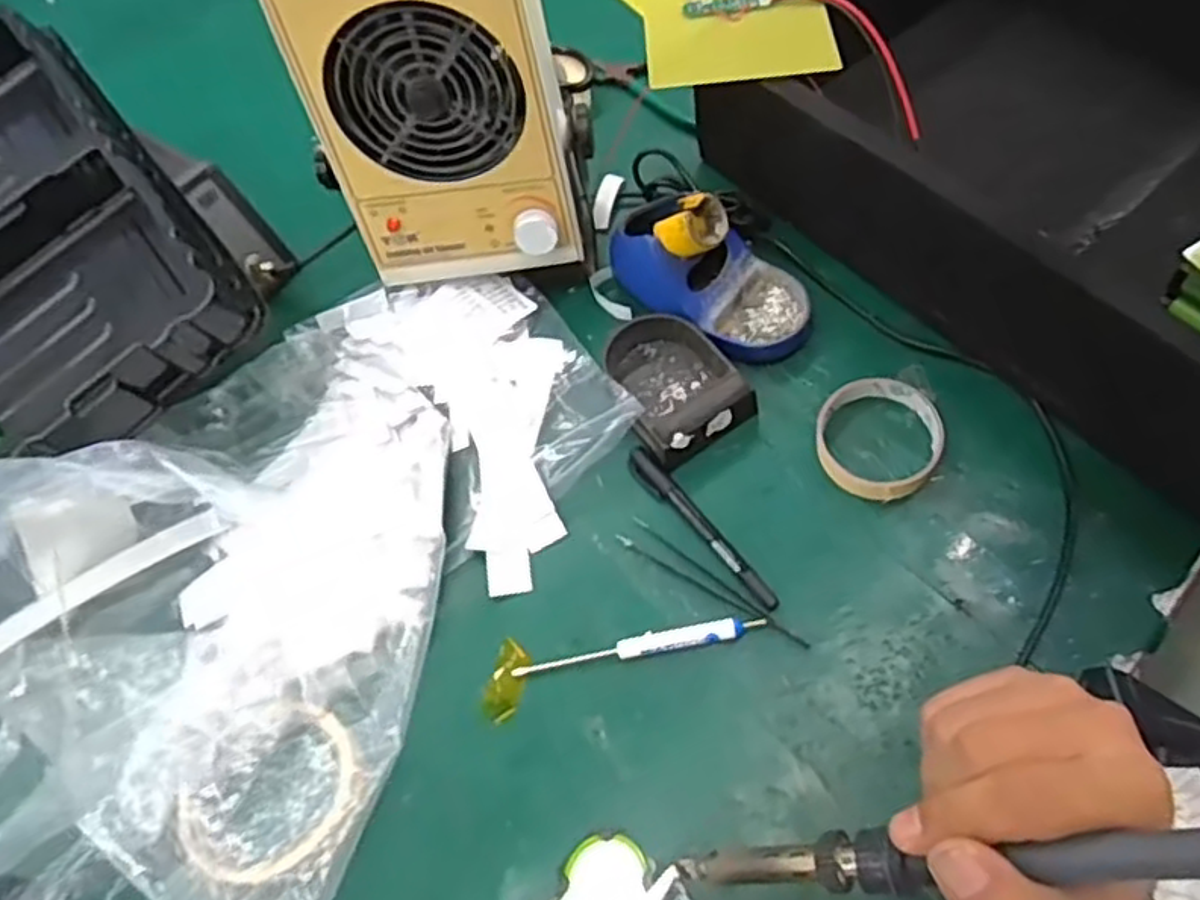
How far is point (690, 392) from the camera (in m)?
0.589
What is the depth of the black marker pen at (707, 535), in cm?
55.5
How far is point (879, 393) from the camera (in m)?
0.575
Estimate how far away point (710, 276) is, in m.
0.585
